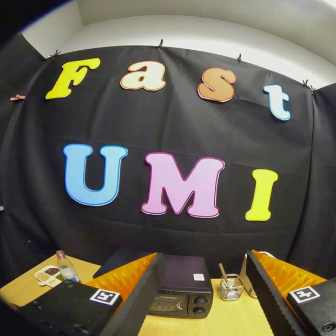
Query: how far is the dark toaster oven at column 183, row 291 from the surface at column 237, row 91 in real life
Give it in centimetres. Use a full sentence.
Result: The direct distance between the surface at column 237, row 91 and the dark toaster oven at column 183, row 291 works out to 112.0 centimeters.
Query: Report the depth value at the surface at column 165, row 281. Give it in centimetres. Use a full sentence.
Result: Looking through the camera, the surface at column 165, row 281 is about 39.6 centimeters away.
Query: At what distance from the camera does the surface at column 270, row 224 appear? Give it in centimetres. Use a full sentence.
Result: The surface at column 270, row 224 sits 79.8 centimeters from the camera.
Query: Checking: how far is the dark toaster oven at column 183, row 291 from my camera right now? Give it in centimetres. Use a full sentence.
Result: The range from the camera to the dark toaster oven at column 183, row 291 is 35.0 centimeters.
Query: Quick sanity check: the surface at column 237, row 91 more than 60 centimeters out from the camera? Reply YES or NO.
Result: YES
